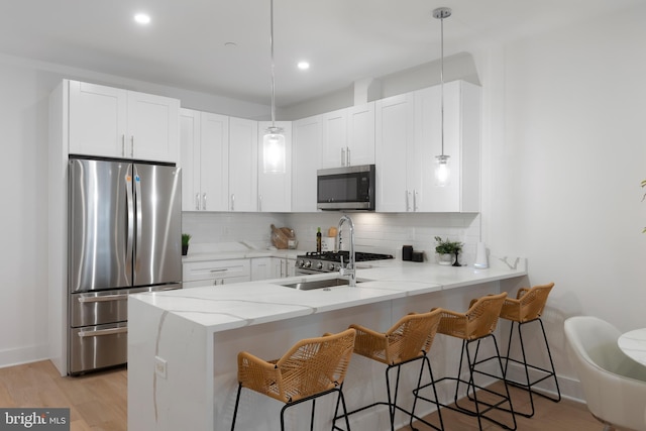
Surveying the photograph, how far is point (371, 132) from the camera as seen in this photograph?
174 inches

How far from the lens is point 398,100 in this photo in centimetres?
419

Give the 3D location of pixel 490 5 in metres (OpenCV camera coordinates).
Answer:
(1.13, -1.41, 3.12)

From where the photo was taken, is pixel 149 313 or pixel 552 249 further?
pixel 552 249

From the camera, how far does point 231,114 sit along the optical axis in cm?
561

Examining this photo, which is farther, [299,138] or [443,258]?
[299,138]

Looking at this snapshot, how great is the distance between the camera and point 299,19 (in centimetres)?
332

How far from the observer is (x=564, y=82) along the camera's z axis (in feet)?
11.4

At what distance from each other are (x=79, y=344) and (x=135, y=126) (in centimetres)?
193

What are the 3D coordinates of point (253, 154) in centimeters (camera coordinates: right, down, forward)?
(-80, -70, 534)

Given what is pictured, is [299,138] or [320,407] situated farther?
[299,138]

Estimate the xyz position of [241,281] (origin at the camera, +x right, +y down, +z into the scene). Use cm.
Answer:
(-87, 70, 494)

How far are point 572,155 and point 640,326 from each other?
4.14 ft

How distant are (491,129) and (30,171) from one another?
13.5ft

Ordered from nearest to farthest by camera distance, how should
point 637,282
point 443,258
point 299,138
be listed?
1. point 637,282
2. point 443,258
3. point 299,138

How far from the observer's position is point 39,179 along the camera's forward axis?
14.1ft

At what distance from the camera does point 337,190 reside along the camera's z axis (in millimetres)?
4711

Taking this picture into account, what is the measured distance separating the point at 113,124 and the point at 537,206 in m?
3.60

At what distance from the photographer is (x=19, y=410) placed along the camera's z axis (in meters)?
3.18

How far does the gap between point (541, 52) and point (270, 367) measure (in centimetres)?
320

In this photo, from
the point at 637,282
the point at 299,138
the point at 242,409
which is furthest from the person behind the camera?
the point at 299,138

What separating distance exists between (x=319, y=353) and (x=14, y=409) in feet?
8.43

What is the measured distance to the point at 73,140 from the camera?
12.7 feet
